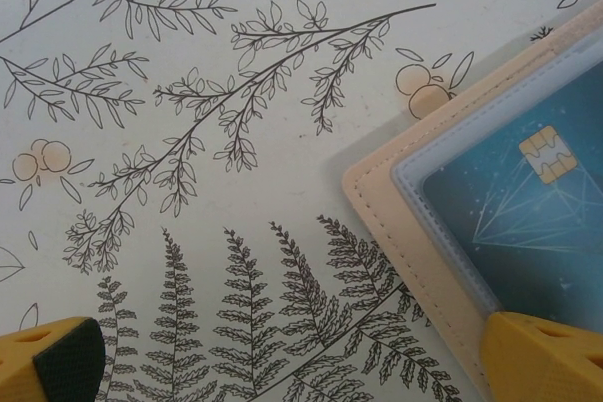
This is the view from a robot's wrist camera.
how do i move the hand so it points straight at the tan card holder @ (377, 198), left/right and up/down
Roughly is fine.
22 millimeters to the right and 27 millimeters up, then it's aligned.
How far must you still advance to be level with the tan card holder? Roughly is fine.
Roughly 20 millimeters ahead of the tips.
